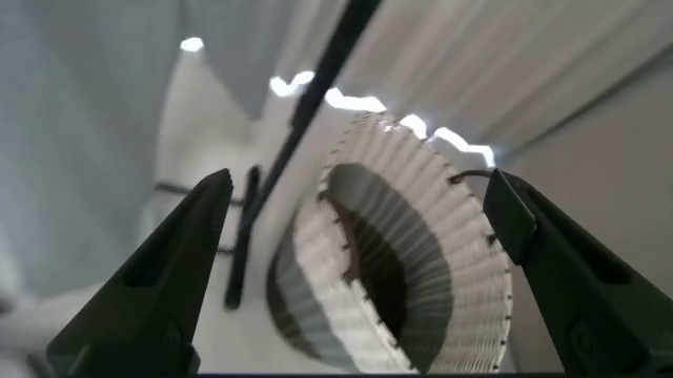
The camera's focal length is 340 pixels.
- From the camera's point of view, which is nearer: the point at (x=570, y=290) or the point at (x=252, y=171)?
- The point at (x=570, y=290).
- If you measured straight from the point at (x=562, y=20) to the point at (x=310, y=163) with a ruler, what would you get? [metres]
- Looks like 0.872 m.
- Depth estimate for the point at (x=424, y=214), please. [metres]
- Approximately 0.769 m.
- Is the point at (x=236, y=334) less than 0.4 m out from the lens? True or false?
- false
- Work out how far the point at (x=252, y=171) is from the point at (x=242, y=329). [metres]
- ~0.439 m
